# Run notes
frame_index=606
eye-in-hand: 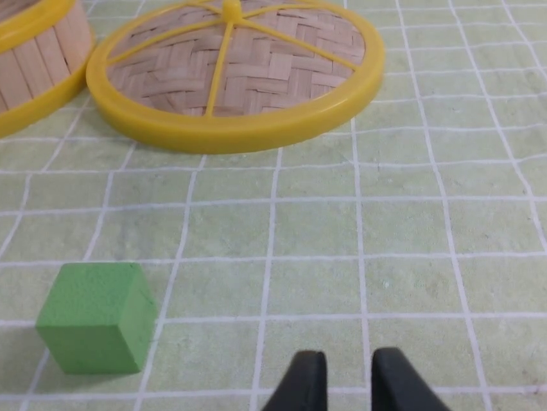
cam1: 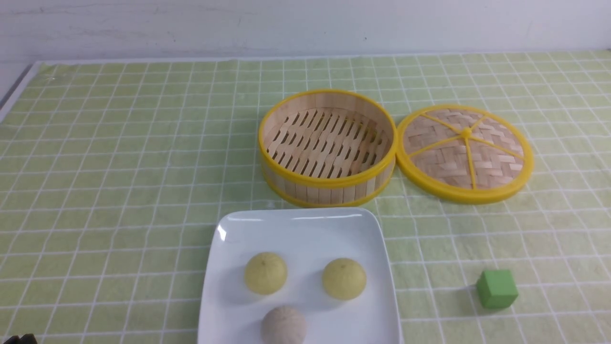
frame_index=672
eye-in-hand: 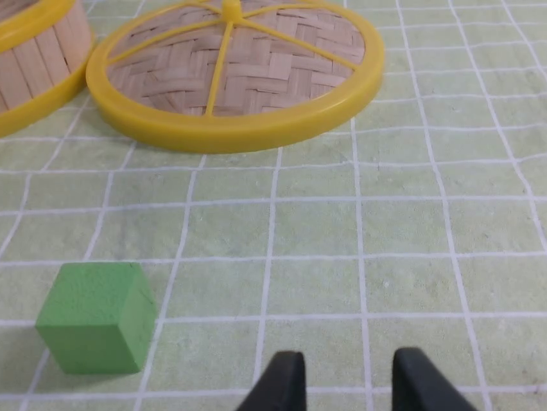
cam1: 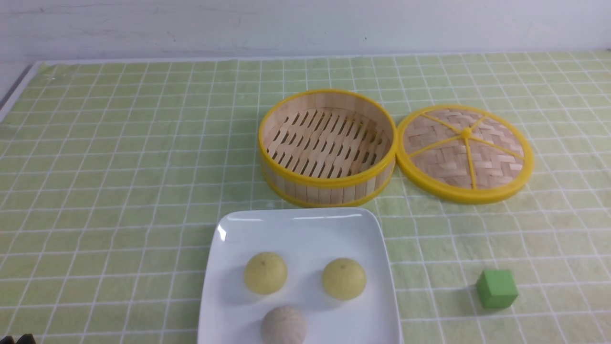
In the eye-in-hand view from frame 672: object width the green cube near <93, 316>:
0.05 m
